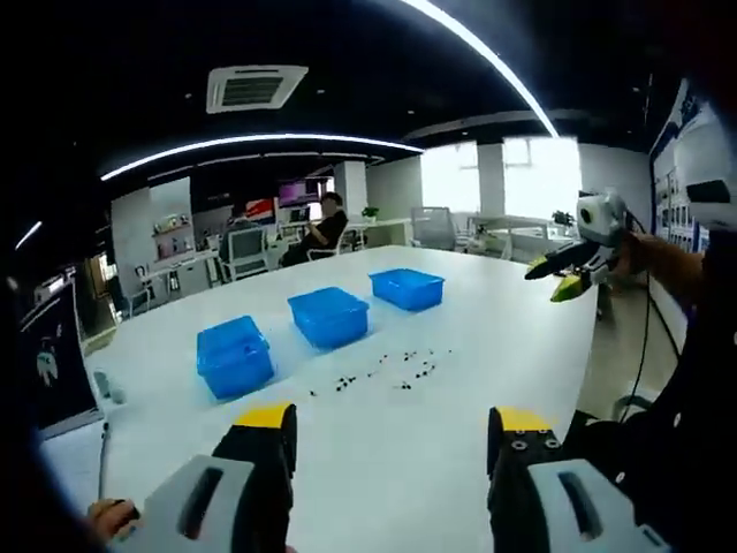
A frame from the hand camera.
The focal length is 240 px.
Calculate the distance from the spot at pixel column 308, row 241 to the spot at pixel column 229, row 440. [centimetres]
256.7
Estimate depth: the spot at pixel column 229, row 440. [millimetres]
63
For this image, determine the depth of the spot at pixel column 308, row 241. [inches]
95.6
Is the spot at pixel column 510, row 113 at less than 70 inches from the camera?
No
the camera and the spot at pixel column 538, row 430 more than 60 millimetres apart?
Yes
